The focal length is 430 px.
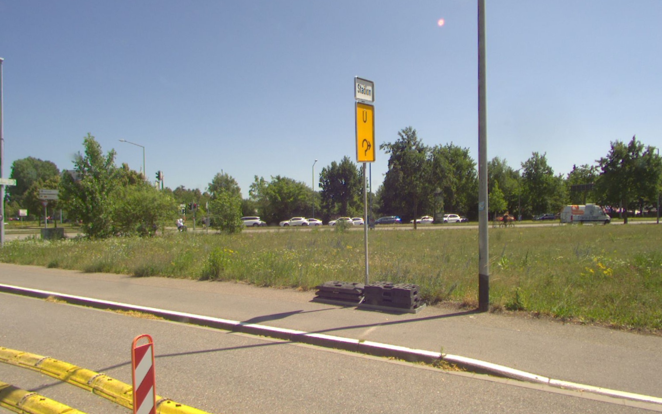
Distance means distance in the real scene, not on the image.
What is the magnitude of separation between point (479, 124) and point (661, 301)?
3.78 m

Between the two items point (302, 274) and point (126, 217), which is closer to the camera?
point (302, 274)

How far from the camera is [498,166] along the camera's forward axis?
258 ft

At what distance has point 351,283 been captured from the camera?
23.7ft

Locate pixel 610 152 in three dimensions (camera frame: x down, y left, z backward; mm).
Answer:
(-6796, -36082, -54932)

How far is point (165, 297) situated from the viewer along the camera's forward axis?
26.2 ft

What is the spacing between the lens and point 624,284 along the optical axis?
25.4 ft

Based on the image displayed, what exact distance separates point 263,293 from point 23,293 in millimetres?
5525

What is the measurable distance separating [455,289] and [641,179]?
57748 mm

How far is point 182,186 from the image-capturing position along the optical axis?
6001 cm

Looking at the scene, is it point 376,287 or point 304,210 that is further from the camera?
point 304,210

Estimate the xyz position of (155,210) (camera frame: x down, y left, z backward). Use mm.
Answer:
(204, 11145, -27404)

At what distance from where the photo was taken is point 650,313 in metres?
5.66

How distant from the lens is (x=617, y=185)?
51.9 meters

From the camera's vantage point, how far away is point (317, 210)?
250 feet

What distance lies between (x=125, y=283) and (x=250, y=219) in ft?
167

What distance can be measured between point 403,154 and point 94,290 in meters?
38.4

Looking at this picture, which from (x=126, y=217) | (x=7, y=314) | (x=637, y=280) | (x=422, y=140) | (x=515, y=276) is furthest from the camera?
(x=422, y=140)

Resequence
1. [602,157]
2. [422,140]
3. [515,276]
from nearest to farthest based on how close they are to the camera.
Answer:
[515,276] < [422,140] < [602,157]

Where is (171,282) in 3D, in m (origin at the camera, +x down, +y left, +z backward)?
(1.63, 3.56, -9.64)

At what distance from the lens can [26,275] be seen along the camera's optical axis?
37.5 ft

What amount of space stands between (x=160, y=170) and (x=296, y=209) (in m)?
32.6

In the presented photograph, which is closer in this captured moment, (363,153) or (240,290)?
(363,153)
